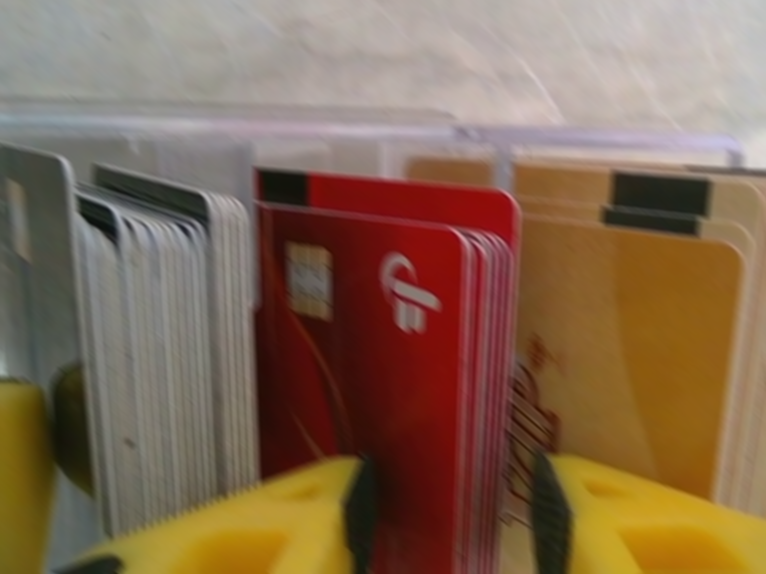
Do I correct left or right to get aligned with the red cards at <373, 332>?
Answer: Left!
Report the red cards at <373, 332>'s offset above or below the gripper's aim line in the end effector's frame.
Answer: Should be 25 mm up.
